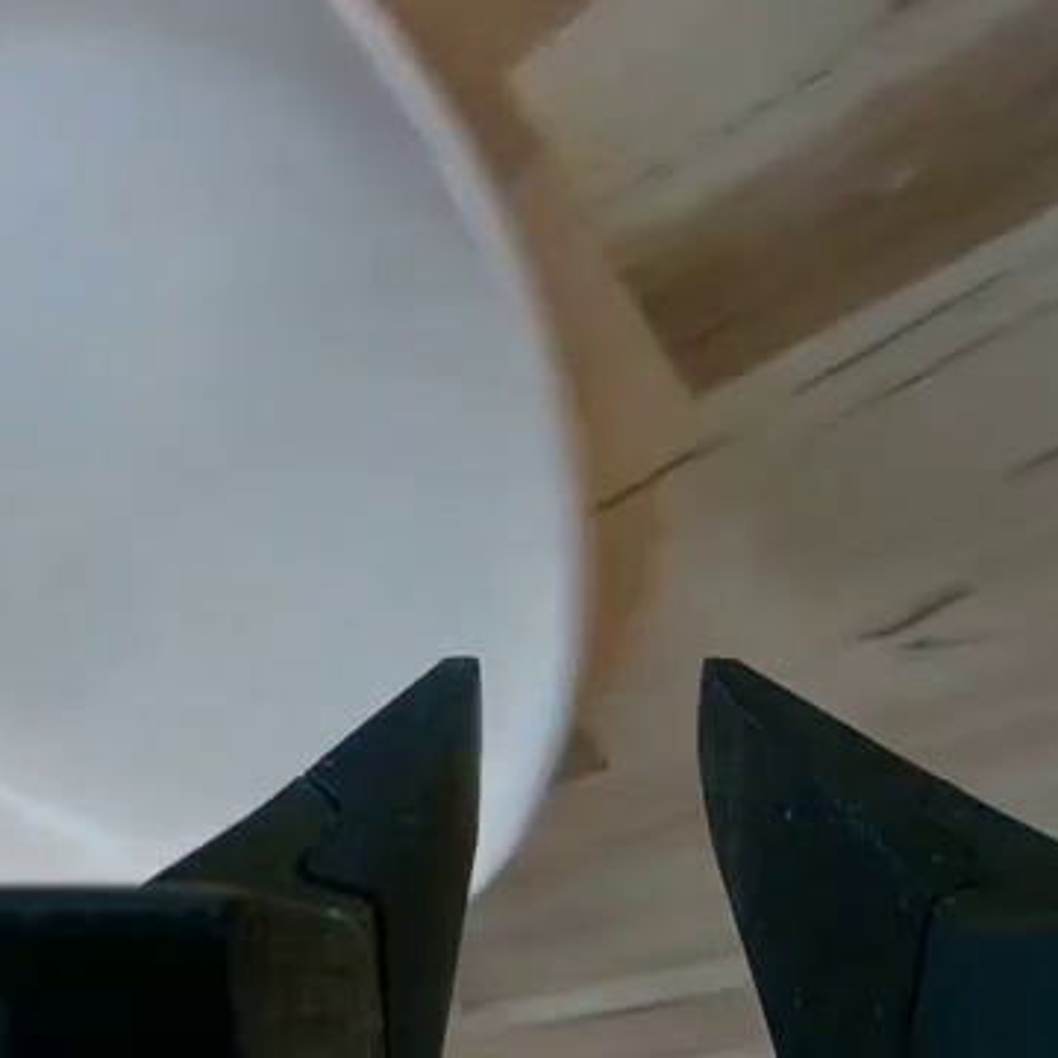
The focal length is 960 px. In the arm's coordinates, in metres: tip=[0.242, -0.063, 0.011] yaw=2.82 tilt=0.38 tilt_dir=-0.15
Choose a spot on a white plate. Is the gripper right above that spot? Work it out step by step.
White plate: pixel (69, 365)
Where the gripper would land: (659, 599)
Offset right in the picture: about -0.099 m
Offset up in the picture: about 0.026 m
Picture right, in the arm's axes = (cos(yaw), sin(yaw)) = (cos(2.82), sin(2.82)) = (-0.949, 0.316)
Picture up, in the arm's axes = (-sin(yaw), cos(yaw)) = (-0.316, -0.949)
Move = offset right * picture right + offset up * picture up = -0.099 * (-0.949, 0.316) + 0.026 * (-0.316, -0.949) = (0.086, -0.056) m
Goal = tip + move = (0.242, -0.063) + (0.086, -0.056) = (0.328, -0.119) m
Length of the move = sqrt(0.086^2 + (-0.056)^2) = 0.103 m
Lined up (within 0.02 m)? 0.103 >= 0.02, so no
